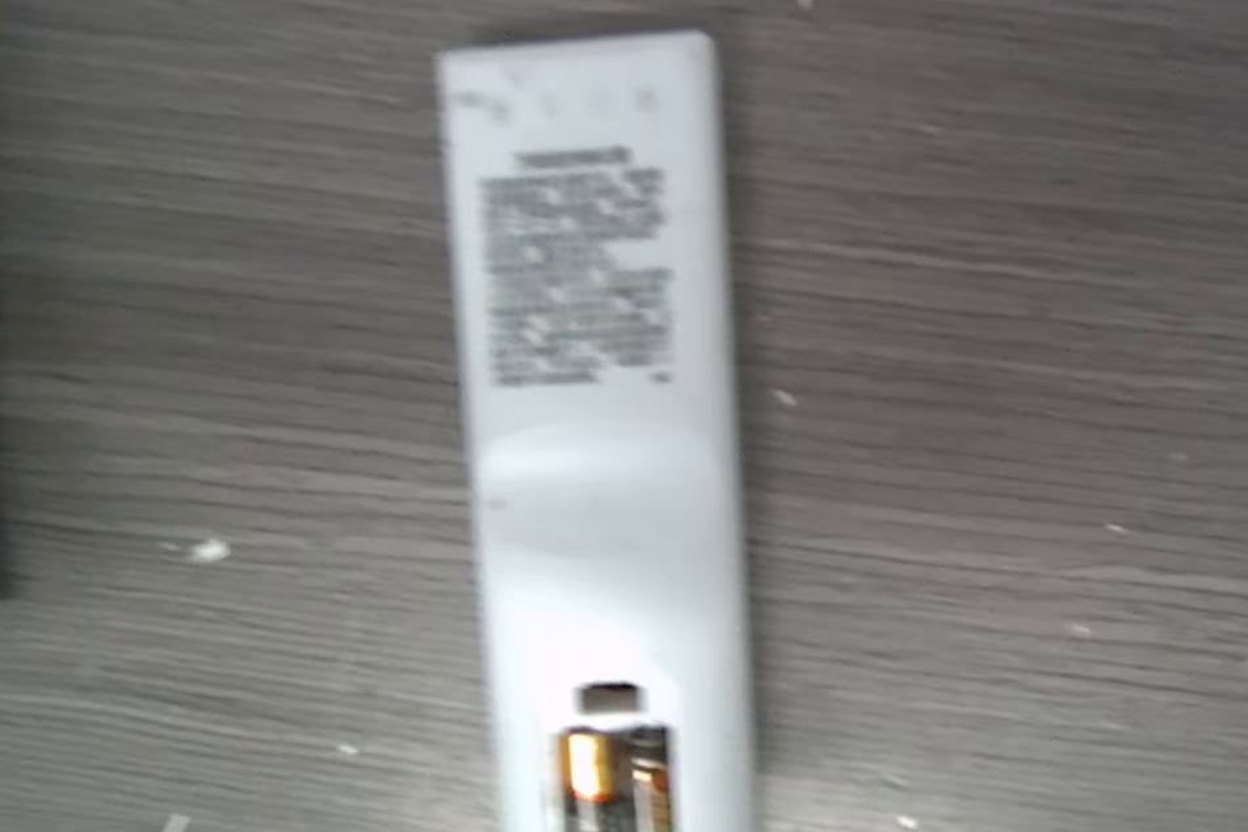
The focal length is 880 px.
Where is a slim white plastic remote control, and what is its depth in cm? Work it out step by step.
Location: (576, 127)
Endpoints: (477, 547), (741, 529)
Size in the image = √((741 - 477)² + (547 - 529)²) = 265 px
Physical size ≈ 4.8 cm
Depth = focal length × physical size / size in the image = 880 × 4.8 / 265 = 15.9 cm
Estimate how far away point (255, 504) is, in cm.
18.0
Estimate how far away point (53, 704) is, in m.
0.185
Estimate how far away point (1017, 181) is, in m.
0.168
